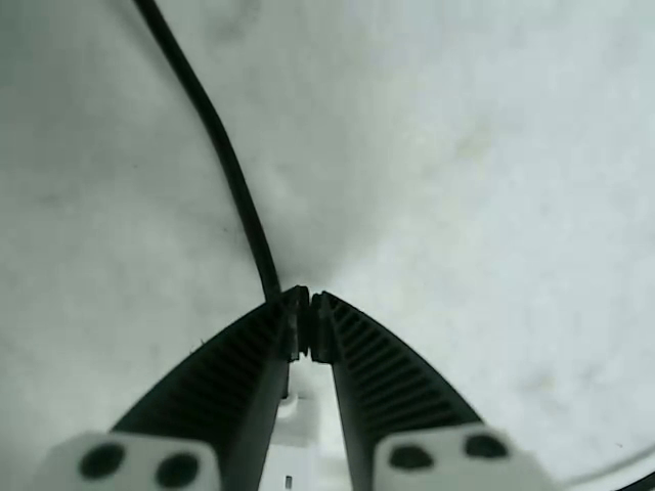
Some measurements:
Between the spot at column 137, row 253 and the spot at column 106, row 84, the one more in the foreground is the spot at column 106, row 84.
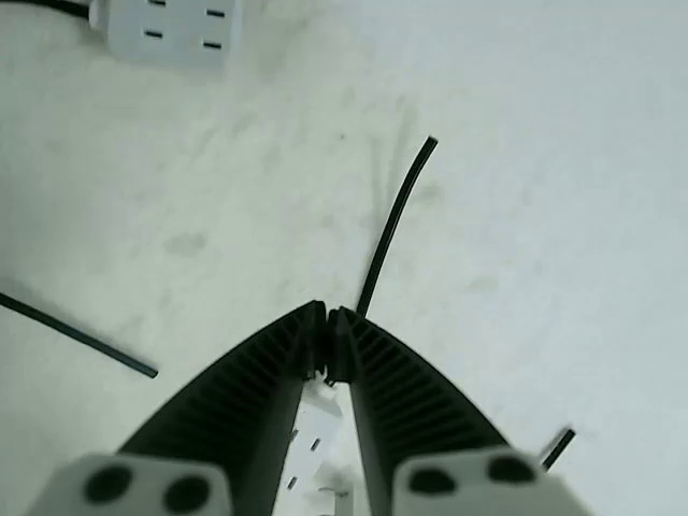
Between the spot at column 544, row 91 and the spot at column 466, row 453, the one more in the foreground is the spot at column 466, row 453.
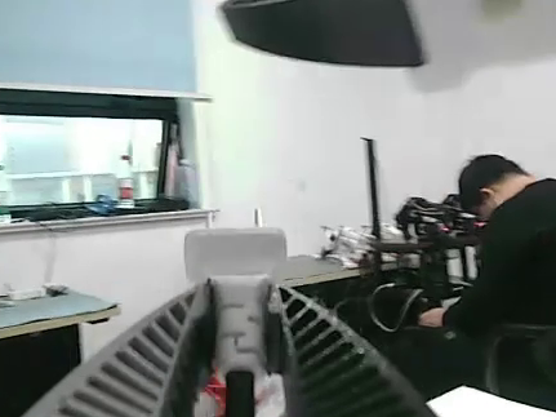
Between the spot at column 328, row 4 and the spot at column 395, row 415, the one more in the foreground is the spot at column 395, row 415.
